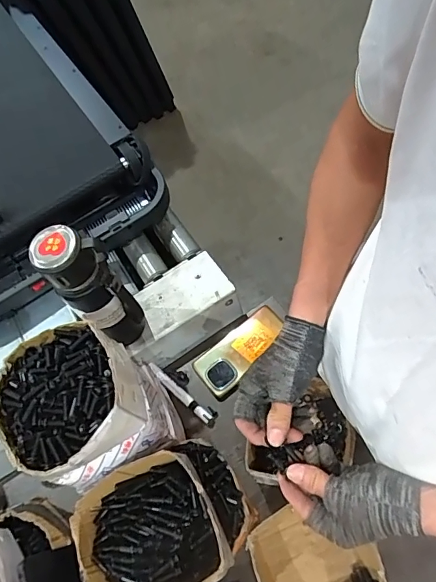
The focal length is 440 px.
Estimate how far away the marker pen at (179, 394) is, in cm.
71.6
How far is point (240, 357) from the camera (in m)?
0.725
